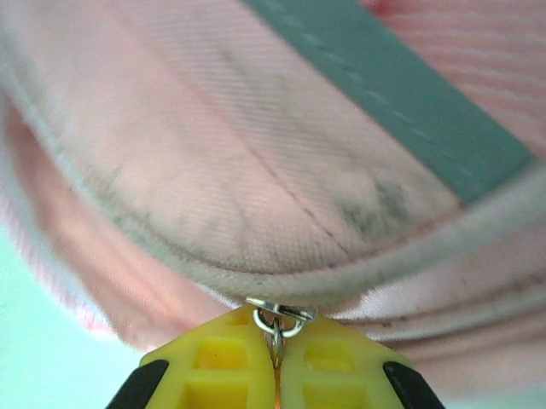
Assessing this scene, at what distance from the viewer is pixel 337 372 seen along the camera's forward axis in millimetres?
60

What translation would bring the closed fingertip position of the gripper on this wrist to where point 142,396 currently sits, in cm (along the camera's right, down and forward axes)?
(-2.2, -0.3, -4.1)

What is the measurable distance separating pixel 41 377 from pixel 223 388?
0.250 meters

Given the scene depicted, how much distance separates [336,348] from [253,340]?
0.018 meters

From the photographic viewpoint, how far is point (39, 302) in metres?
0.239

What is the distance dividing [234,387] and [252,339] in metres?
0.014

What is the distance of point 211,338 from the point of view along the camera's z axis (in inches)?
2.83

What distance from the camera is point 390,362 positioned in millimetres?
63

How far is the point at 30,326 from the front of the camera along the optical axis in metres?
0.242

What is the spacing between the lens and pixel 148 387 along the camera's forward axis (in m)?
0.055

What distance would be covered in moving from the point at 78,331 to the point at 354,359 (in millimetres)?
224

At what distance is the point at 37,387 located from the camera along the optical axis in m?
0.235

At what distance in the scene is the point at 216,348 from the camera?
0.235 ft

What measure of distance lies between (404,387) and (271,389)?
0.022 metres

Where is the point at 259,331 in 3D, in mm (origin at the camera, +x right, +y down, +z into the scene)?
(-2, 29, 76)

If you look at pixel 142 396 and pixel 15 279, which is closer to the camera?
pixel 142 396

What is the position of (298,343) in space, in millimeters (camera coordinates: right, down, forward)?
(6, 30, 70)

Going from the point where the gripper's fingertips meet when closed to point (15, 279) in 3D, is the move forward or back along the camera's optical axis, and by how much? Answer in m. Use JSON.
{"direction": "forward", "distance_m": 0.156}

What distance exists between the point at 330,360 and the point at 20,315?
0.268 metres

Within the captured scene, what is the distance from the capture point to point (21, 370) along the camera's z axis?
0.241 meters

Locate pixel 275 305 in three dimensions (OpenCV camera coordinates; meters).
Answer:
(0.001, 0.025, 0.082)
